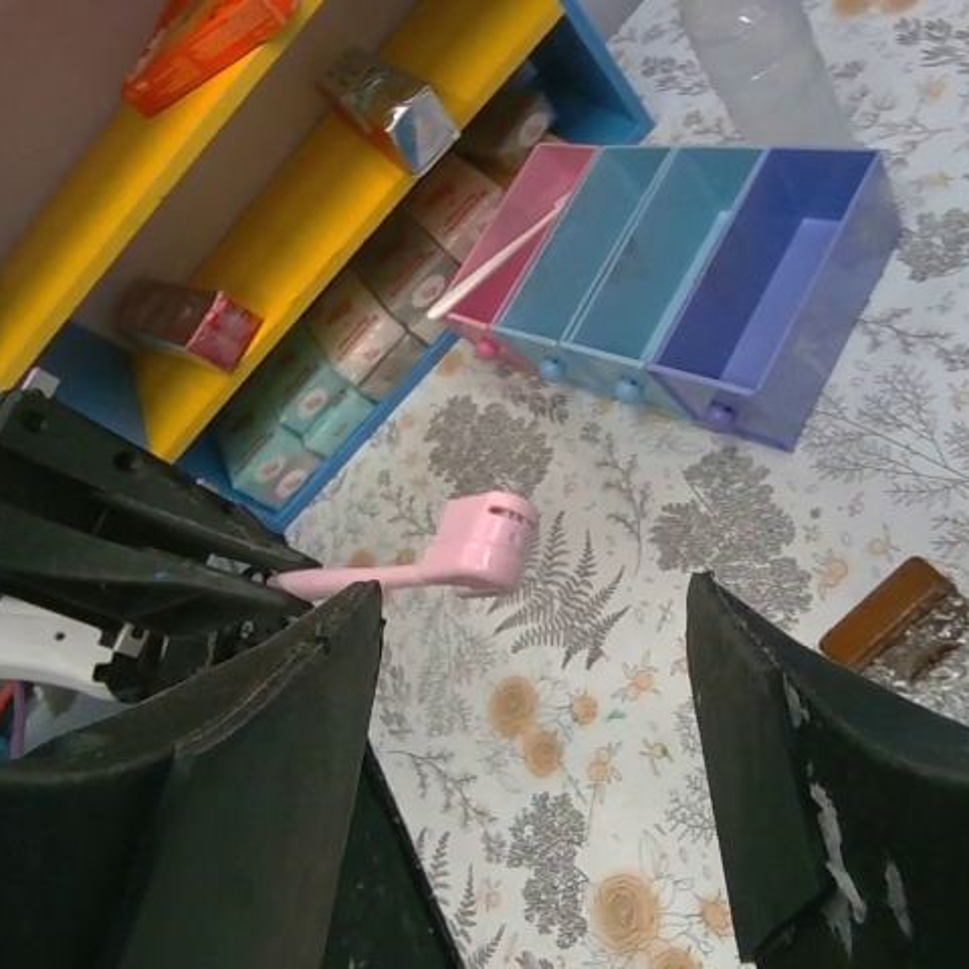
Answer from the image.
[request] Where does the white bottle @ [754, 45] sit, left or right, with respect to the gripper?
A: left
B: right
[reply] B
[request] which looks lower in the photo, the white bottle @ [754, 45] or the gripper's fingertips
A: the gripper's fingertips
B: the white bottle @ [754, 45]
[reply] A
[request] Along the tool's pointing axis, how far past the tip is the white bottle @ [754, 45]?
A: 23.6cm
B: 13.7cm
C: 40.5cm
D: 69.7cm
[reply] C
